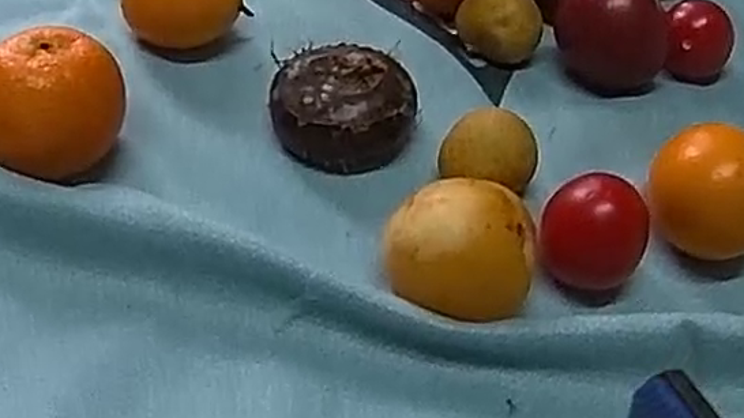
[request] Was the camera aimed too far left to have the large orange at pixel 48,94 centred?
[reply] no
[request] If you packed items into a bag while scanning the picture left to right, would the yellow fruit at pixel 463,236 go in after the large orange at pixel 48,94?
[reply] yes
